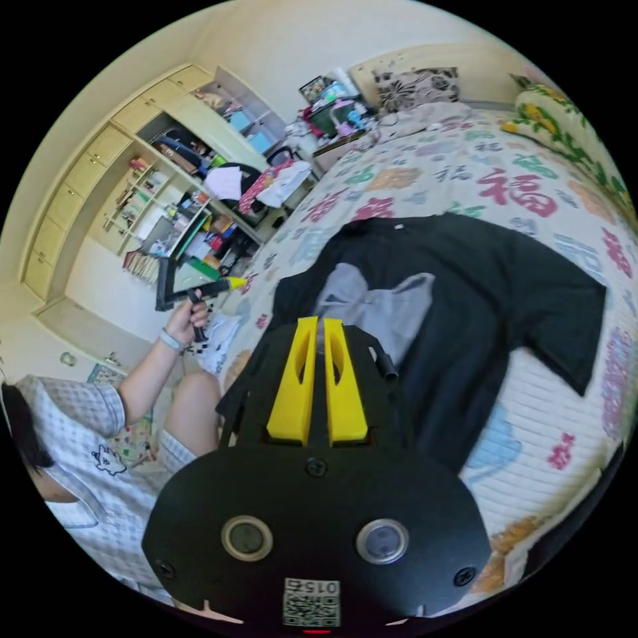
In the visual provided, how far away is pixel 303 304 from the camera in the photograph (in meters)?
0.479

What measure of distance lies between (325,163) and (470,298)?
82.16 inches

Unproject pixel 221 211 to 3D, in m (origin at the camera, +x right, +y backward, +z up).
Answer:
(-1.321, -2.018, 1.528)

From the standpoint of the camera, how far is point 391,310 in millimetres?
325

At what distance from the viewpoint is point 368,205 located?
1.761ft

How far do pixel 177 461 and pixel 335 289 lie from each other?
0.715m

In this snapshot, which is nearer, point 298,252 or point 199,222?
point 298,252

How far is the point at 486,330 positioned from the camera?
0.210 metres

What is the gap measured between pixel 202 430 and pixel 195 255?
2.661m

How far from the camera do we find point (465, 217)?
11.50 inches

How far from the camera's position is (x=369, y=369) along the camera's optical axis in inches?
3.21

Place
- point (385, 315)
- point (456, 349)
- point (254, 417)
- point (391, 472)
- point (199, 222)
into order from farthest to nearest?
point (199, 222) > point (385, 315) > point (456, 349) > point (254, 417) > point (391, 472)

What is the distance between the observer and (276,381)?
0.076 metres

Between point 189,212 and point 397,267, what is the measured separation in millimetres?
2849

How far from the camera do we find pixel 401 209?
437 millimetres

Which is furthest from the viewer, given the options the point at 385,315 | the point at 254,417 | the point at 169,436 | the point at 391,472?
the point at 169,436

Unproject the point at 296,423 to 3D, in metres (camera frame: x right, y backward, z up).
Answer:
(-0.008, -0.061, -0.035)

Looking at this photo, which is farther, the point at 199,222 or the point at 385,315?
the point at 199,222

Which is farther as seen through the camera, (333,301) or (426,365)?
(333,301)

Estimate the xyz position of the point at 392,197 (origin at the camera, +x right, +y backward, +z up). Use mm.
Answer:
(230, -485, 408)

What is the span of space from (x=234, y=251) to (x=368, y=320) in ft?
9.705

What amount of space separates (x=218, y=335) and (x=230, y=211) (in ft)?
7.452

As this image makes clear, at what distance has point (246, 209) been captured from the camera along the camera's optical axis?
1.382m
